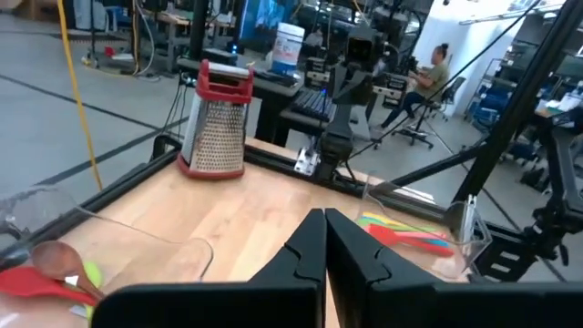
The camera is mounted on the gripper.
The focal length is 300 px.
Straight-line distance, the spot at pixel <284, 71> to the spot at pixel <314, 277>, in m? 1.224 m
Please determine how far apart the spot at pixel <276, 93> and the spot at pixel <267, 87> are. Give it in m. 0.039 m
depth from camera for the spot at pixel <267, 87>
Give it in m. 1.087 m
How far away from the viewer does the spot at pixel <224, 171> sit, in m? 0.684 m
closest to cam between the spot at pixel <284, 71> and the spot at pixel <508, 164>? the spot at pixel <284, 71>
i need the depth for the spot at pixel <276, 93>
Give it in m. 1.088 m
